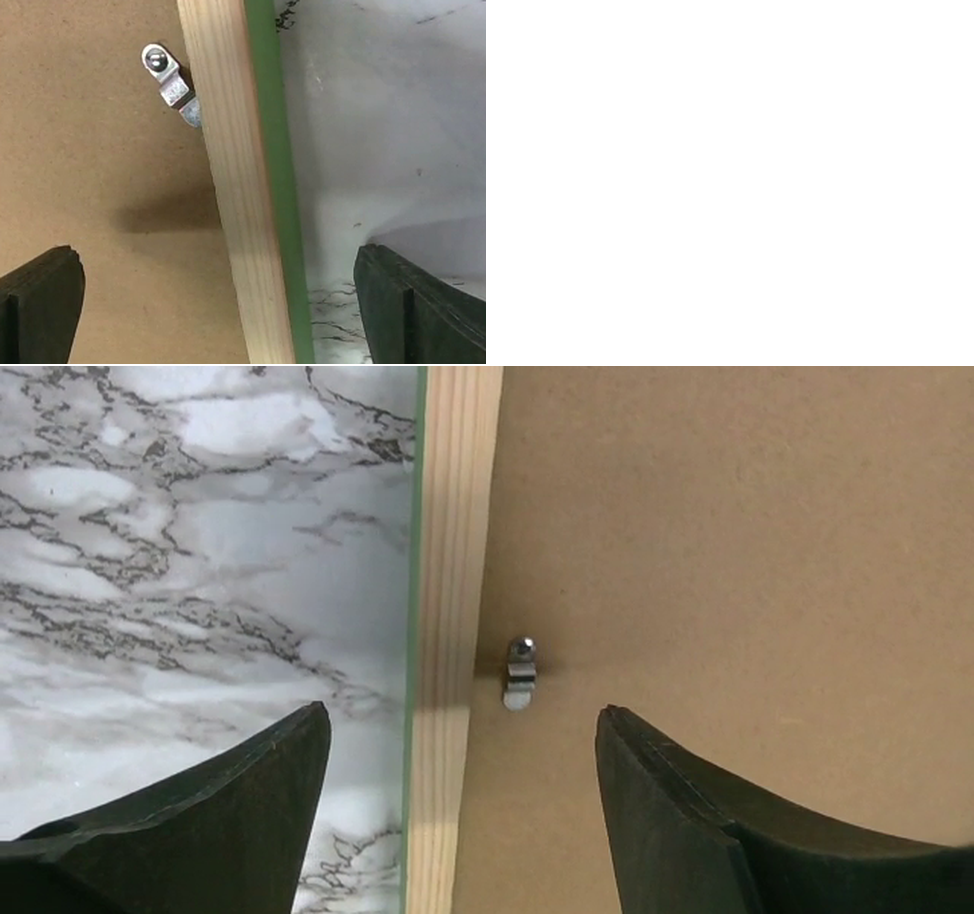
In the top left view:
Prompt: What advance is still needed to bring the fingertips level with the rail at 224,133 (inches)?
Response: 0.3 inches.

